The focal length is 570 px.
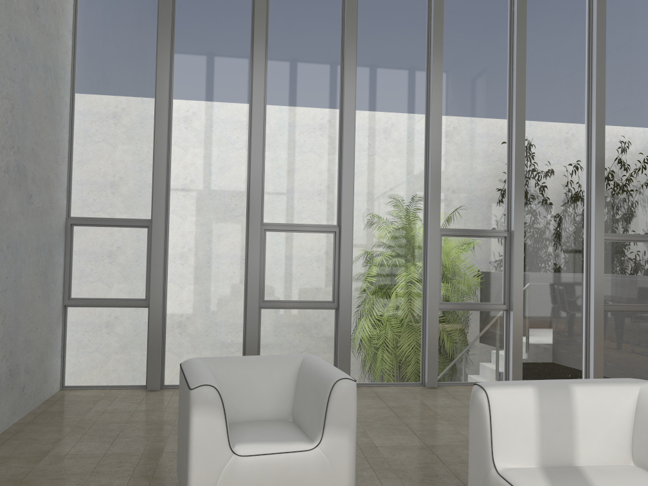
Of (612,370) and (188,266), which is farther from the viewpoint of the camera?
(612,370)

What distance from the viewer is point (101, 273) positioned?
5.46m

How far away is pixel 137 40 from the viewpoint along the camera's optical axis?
556 centimetres

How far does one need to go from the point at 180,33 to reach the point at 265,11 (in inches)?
34.0

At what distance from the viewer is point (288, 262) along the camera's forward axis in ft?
18.8

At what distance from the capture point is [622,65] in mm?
6292

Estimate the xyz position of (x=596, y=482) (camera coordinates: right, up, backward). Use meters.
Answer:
(1.12, -0.99, -2.35)

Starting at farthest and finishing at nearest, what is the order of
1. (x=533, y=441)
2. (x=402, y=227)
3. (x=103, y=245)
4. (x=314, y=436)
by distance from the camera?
(x=402, y=227)
(x=103, y=245)
(x=314, y=436)
(x=533, y=441)

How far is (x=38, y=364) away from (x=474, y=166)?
179 inches

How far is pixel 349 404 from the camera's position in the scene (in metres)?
2.80

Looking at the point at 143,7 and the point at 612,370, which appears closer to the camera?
the point at 143,7

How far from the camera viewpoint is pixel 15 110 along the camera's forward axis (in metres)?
4.13

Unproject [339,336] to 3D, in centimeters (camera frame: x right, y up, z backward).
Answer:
(16, -93, -566)

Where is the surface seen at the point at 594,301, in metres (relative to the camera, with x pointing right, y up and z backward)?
(2.88, -0.62, -6.06)

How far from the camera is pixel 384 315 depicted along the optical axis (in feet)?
19.2

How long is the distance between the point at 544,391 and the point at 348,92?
12.6ft

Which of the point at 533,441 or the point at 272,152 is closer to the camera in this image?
the point at 533,441

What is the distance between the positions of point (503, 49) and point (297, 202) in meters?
2.77

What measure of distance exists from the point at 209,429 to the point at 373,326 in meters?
3.40

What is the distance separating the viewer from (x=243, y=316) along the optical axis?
5.64 metres

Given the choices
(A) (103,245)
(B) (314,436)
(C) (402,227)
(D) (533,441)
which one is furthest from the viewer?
(C) (402,227)

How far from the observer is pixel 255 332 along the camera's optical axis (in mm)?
5541

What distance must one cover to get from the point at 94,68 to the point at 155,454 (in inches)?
146
